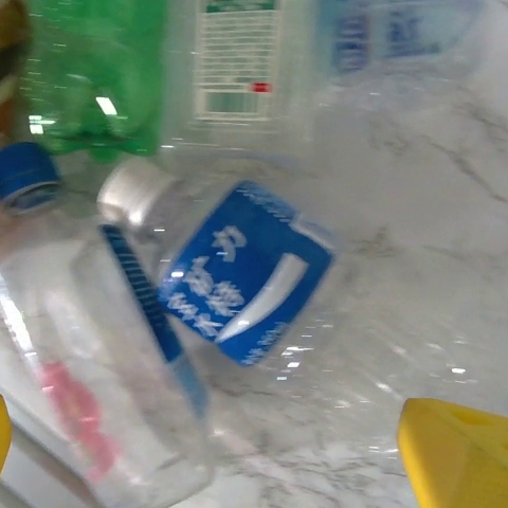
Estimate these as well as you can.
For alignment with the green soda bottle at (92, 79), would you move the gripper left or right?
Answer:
Left for the green soda bottle at (92, 79).
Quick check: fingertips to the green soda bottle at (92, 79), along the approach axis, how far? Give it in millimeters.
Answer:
Roughly 113 mm ahead of the tips.
